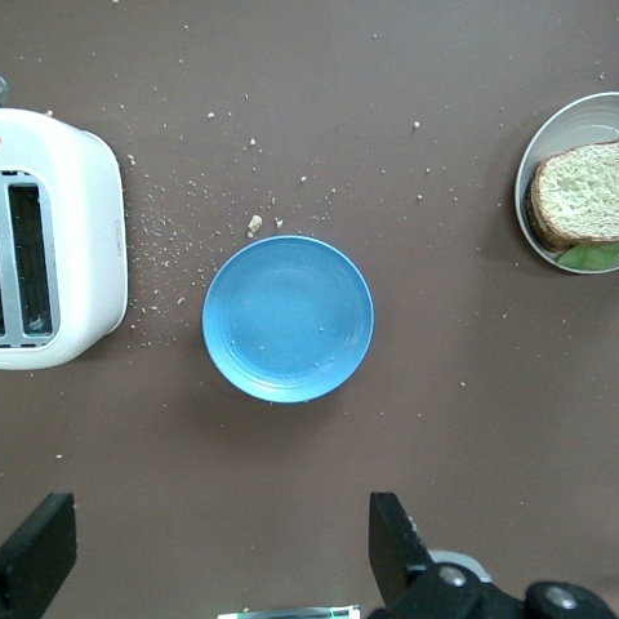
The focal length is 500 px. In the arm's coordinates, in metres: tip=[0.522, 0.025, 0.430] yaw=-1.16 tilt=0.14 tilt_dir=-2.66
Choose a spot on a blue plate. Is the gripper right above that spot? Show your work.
Blue plate: at (286, 312)
Spot straight below the gripper: (243, 285)
Error right in the picture ≈ 0.051 m
Error up in the picture ≈ -0.034 m
Picture right, in the arm's axes = (cos(yaw), sin(yaw)) = (cos(-1.16), sin(-1.16)) = (0.399, -0.917)
Picture up, in the arm's axes = (-sin(yaw), cos(yaw)) = (0.917, 0.399)
Move = error right × picture right + error up × picture up = 0.051 × (0.399, -0.917) + (-0.034) × (0.917, 0.399) = (-0.011, -0.060) m
New position = tip + move = (0.522, 0.025) + (-0.011, -0.060) = (0.511, -0.035) m
Length of the move = √((-0.011)² + (-0.060)²) = 0.061 m
Lined up (within 0.02 m)? 0.061 ≥ 0.02, so no
